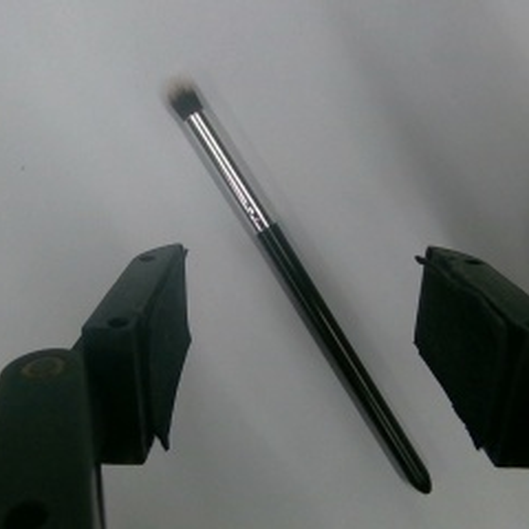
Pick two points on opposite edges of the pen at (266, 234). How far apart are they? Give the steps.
Actual size ≈ 15.4 cm
Endpoints: (176, 86), (425, 492)
Size in the image = √((425 − 176)² + (492 − 86)²) = 476 px
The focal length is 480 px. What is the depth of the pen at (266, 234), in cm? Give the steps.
Distance = focal length × actual size / size in the image = 480 × 15.4 / 476 = 15.5 cm
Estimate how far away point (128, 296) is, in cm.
8.0
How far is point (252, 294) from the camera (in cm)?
15.4
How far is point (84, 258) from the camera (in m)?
0.153
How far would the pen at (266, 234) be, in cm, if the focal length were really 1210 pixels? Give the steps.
Distance = focal length × actual size / size in the image = 1210 × 15.4 / 476 = 39.1 cm
